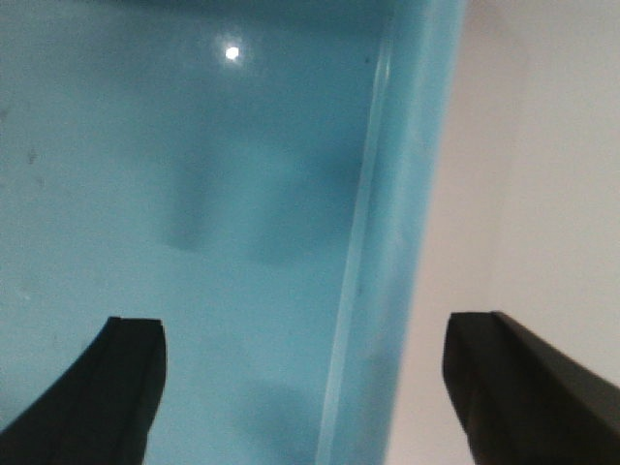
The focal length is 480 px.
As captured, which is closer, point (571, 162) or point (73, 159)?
point (571, 162)

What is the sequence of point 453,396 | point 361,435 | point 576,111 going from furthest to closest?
1. point 361,435
2. point 576,111
3. point 453,396

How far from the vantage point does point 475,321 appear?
106 millimetres

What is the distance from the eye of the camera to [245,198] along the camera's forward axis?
180 mm

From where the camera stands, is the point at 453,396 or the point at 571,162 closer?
the point at 453,396

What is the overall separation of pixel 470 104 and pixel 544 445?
0.377 feet

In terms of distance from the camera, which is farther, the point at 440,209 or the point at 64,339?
the point at 64,339

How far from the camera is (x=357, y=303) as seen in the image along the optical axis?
190 millimetres

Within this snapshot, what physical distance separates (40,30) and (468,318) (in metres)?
0.185

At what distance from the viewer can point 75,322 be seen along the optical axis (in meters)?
0.193

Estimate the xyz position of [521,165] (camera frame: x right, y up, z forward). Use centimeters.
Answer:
(7.0, 1.7, 15.9)

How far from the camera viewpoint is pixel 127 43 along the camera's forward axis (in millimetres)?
184

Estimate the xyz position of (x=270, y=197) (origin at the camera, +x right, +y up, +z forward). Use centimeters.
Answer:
(-1.5, 0.7, 18.0)

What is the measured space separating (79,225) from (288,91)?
0.319ft

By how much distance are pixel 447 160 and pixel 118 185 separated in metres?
0.123

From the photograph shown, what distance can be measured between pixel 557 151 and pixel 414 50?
0.059 metres

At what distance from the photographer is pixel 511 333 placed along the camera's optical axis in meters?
0.100

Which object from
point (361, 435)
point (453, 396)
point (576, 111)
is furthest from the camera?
point (361, 435)

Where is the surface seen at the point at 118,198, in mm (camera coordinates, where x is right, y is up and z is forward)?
(-74, 7, 187)

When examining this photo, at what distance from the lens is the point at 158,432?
195mm

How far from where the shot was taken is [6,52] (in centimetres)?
18.6

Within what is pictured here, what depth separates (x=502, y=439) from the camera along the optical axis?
8.1cm

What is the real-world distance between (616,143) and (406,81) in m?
0.070
